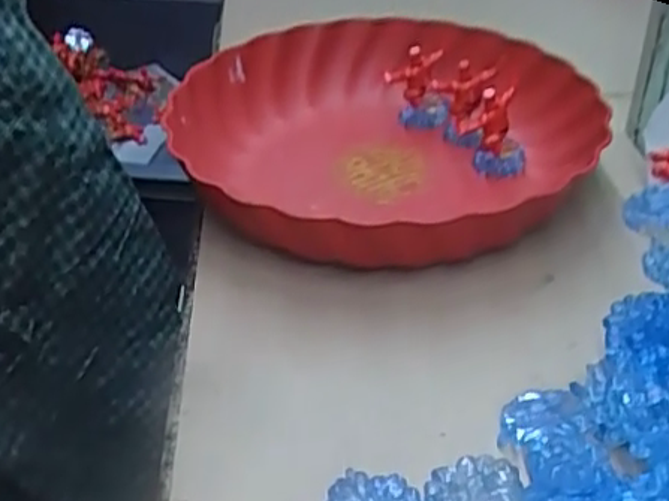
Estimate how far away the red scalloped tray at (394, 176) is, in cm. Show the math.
Edges: (167, 140), (612, 140)
Actual span ≈ 25.9 cm
Span in pixels = 612 - 167 = 445 px
Focal length ≈ 850 px
Distance = focal length × actual span / span in pixels = 850 × 25.9 / 445 = 49.5 cm
